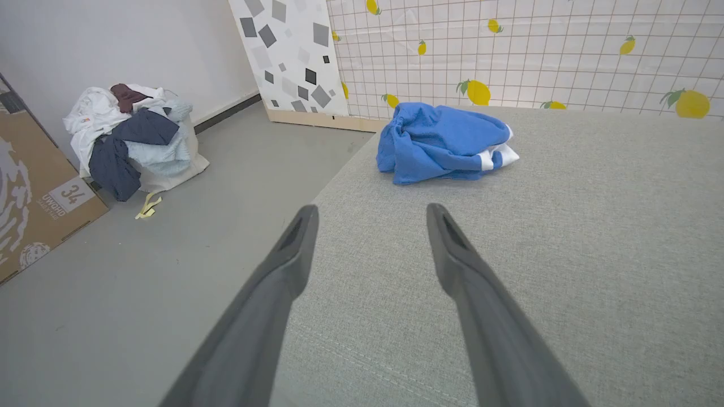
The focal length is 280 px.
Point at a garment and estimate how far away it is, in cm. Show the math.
Location: (442, 142)
Edge pixels: (378, 145), (512, 135)
Size in pixels = sqrt((512 - 378)**2 + (145 - 135)**2) = 134 px
True size ~ 16.0 cm
Distance = focal length * true size / size in pixels = 280 * 16.0 / 134 = 33.4 cm
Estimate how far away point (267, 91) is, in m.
1.442
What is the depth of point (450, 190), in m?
0.341
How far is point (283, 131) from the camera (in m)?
1.477
